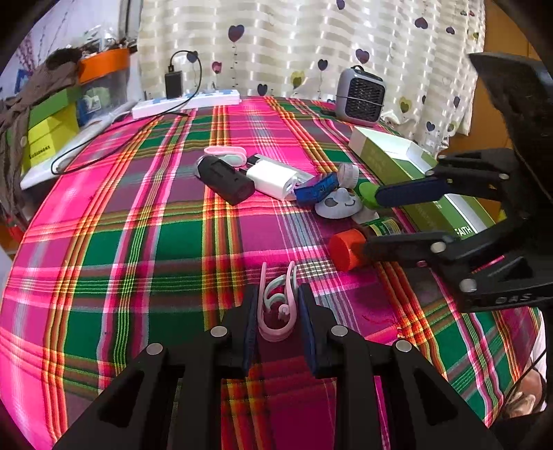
Input: how far away is the point at (301, 411) from the point at (326, 88)
Use meters.
Output: Around 0.829 m.
Input: Between the point at (326, 88) and the point at (212, 96), which is at greater depth?
Output: The point at (326, 88).
Input: Work out how far the point at (376, 340) is from the camera's viewpoint. Use meters.
Output: Around 0.117 m.
